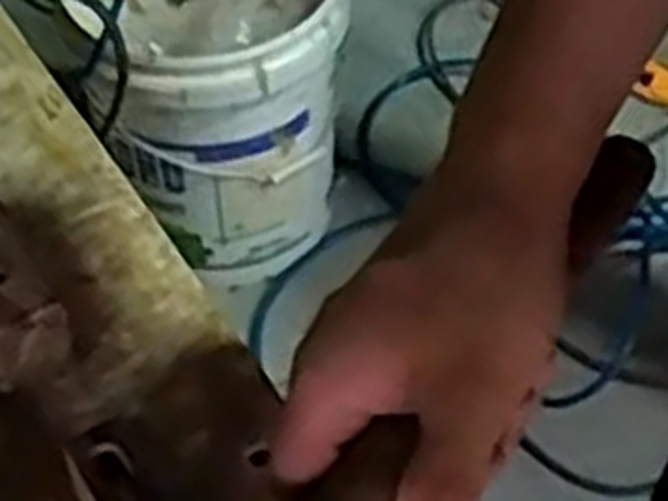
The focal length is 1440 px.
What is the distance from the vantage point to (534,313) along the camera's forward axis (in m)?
0.455

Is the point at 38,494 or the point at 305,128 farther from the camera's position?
the point at 305,128

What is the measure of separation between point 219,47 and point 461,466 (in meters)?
1.020

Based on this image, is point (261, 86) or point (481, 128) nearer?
point (481, 128)

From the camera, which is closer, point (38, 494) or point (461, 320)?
point (461, 320)

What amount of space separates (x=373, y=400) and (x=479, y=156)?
84mm

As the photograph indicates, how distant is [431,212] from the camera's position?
1.507ft

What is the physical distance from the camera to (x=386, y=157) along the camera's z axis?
6.155ft

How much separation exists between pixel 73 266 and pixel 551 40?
0.363 metres

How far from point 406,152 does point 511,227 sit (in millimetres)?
1447

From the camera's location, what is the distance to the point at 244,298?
1.624 meters

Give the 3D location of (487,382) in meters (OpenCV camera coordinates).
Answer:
(0.048, 0.041, 0.452)

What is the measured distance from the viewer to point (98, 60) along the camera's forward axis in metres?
1.410

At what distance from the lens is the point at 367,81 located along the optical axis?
74.01 inches

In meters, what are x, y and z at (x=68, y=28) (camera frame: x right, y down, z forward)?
(-0.262, -0.219, 1.409)

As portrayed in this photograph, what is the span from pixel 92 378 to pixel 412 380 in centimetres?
29.5

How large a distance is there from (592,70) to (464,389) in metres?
0.109

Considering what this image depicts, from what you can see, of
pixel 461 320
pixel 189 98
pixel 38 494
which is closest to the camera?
pixel 461 320

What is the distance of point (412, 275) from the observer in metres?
0.450

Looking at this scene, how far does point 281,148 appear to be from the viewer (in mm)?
1520

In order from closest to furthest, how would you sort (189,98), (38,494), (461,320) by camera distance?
(461,320) → (38,494) → (189,98)

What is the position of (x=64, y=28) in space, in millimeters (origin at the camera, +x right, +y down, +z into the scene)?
(-265, -218, 1406)

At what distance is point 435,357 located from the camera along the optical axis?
1.464ft
